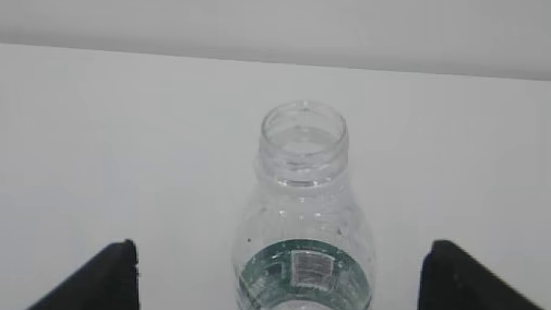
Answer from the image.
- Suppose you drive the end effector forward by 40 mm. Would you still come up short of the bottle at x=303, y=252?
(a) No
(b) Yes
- (b) Yes
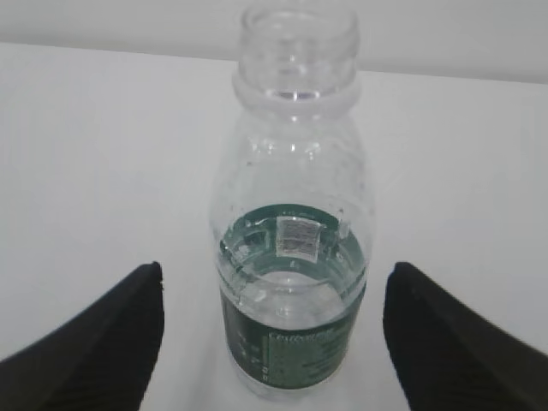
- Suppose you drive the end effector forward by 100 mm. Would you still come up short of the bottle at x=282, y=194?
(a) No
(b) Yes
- (b) Yes
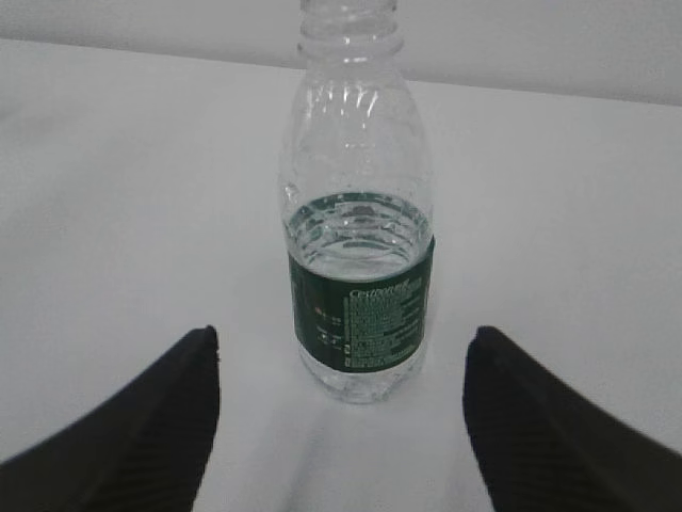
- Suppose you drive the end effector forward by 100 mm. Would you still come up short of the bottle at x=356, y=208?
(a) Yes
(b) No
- (b) No
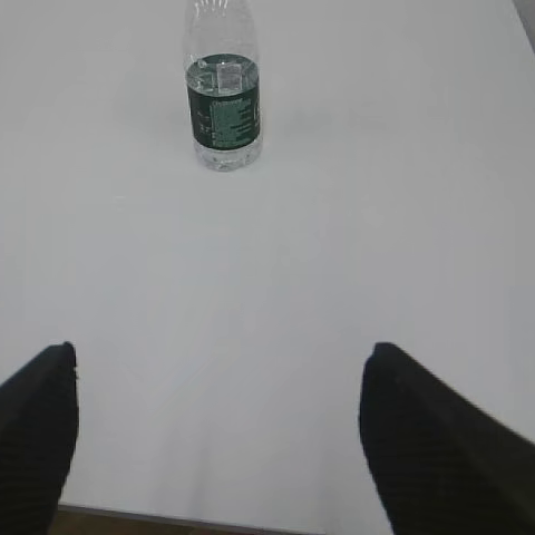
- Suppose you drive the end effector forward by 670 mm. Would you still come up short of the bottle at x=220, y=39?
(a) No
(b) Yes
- (a) No
